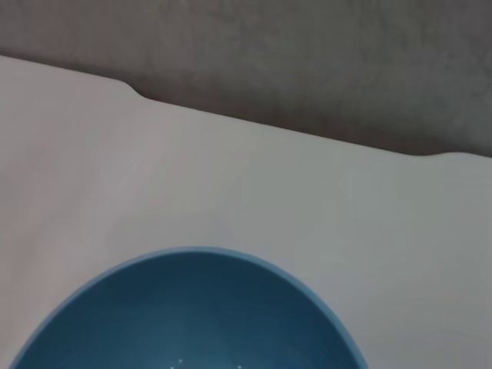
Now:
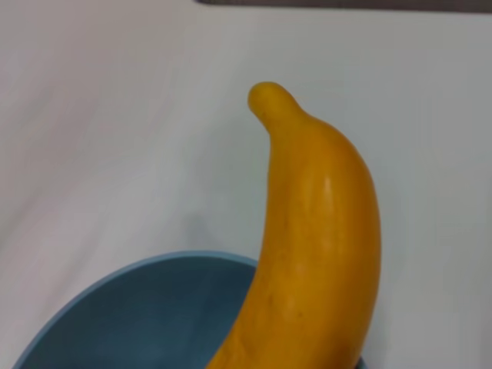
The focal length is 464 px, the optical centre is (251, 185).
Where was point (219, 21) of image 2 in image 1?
[153, 115]
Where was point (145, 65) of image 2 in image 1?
[79, 141]
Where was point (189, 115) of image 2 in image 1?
[109, 189]
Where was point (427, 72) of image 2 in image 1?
[310, 186]
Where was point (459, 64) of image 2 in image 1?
[335, 184]
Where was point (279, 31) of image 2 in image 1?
[201, 133]
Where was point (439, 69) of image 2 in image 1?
[320, 185]
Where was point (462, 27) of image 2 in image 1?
[343, 155]
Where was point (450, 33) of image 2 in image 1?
[333, 158]
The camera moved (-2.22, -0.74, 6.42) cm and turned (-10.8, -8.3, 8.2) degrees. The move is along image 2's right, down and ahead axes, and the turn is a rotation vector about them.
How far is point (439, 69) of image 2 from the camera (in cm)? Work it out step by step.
In image 1: (320, 185)
Lens distortion: small
Without the rotation = (320, 185) rotated by (10.8, 8.3, -8.2) degrees = (386, 80)
Shift in x = 386 − 439 = -53 px
Pixels from centre = 386 − 251 = 135 px
Depth = (focal length × move right − pixels from centre × move ahead) ÷ shift = (464 × (-2.22) − 135 × 6.42) ÷ (-53) = (-1030.08 − 866.7) ÷ (-53) = -1896.78 ÷ (-53) = 35.8 cm
